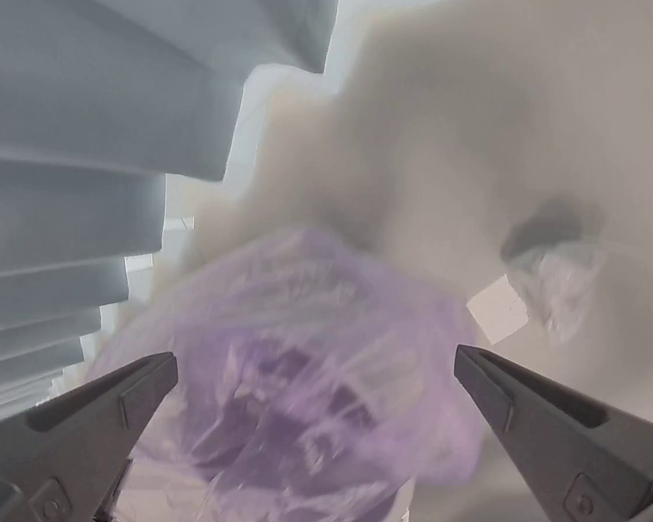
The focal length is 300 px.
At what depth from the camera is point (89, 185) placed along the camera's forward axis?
33.1cm

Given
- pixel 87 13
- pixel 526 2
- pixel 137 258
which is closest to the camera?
pixel 87 13

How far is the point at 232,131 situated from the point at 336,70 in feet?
0.56

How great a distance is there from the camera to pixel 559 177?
30.0 centimetres

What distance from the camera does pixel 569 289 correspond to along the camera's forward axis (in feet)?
0.91

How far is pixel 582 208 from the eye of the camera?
0.973ft

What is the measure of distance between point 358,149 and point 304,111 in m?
0.10

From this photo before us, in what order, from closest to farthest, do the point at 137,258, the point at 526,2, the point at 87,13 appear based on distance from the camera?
the point at 87,13
the point at 526,2
the point at 137,258

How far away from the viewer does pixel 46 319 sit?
40.0cm

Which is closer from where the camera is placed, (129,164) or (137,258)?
(129,164)

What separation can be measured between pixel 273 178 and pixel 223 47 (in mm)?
198

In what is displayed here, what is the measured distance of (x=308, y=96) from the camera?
1.275 ft

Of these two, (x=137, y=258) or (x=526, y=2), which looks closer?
(x=526, y=2)

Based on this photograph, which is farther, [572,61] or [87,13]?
[572,61]

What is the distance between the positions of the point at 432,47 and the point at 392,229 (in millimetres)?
248

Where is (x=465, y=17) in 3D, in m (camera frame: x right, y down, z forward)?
(0.186, -0.309, 0.292)

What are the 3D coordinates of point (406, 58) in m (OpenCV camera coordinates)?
(0.108, -0.261, 0.333)

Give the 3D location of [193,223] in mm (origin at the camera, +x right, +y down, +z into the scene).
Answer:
(-236, -62, 505)

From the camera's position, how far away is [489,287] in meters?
0.36

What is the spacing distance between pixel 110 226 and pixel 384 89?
1.428 feet

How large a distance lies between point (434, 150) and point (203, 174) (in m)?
0.30

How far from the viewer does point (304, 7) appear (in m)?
0.23

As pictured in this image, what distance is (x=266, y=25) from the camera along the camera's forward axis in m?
0.23
